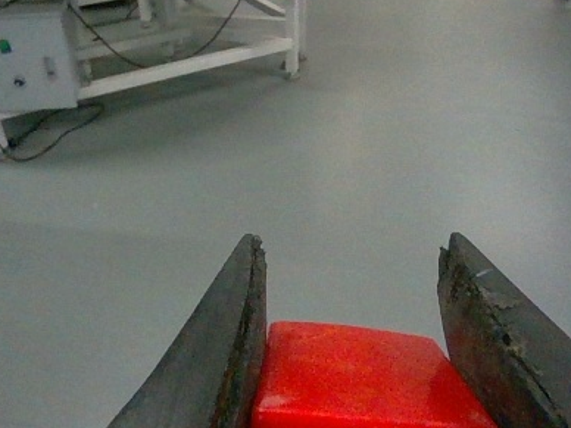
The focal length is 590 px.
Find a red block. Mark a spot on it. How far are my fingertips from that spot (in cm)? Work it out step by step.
Where the fingertips would meet: at (345, 270), depth: about 10.1 cm
Red block: at (365, 393), depth: about 7.8 cm
Ahead = object depth - fingertip depth = 7.8 - 10.1 = -2.3 cm
Right of the fingertips: about 0.1 cm
Down from the fingertips: about 1.1 cm
Distance = sqrt(ahead^2 + right^2 + down^2) = sqrt((-2.3)^2 + 0.1^2 + 1.1^2) = 2.6 cm
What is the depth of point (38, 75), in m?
1.829
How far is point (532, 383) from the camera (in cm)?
6.9
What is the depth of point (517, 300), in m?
0.080
